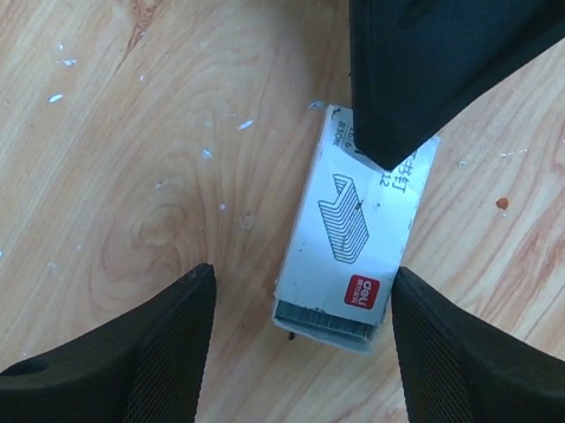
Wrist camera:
With respect to the fingers, the small white staple box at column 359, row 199 is located on the right.
The distance between the lens and the small white staple box is 5.4 inches.
